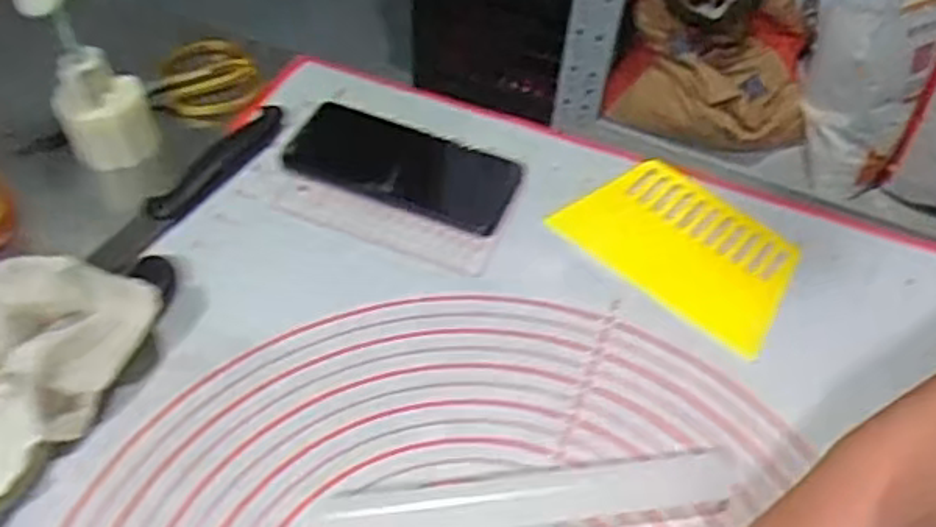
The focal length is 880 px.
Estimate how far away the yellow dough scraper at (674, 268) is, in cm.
59.6
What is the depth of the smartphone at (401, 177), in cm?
62.2
